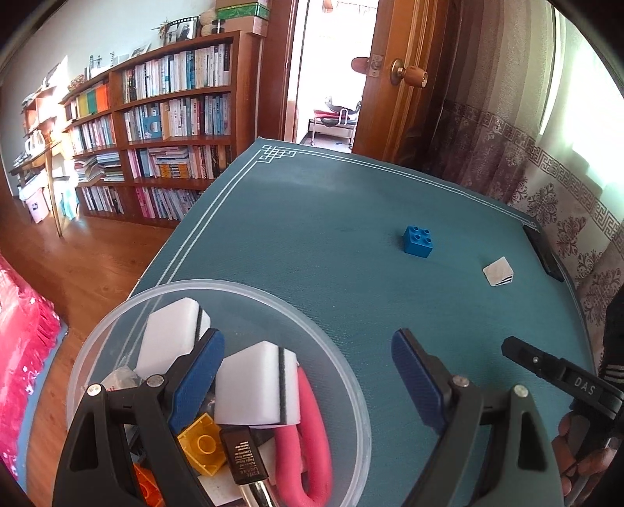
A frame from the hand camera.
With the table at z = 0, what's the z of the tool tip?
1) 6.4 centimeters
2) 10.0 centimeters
1
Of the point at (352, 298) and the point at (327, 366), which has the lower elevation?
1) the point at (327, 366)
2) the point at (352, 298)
2
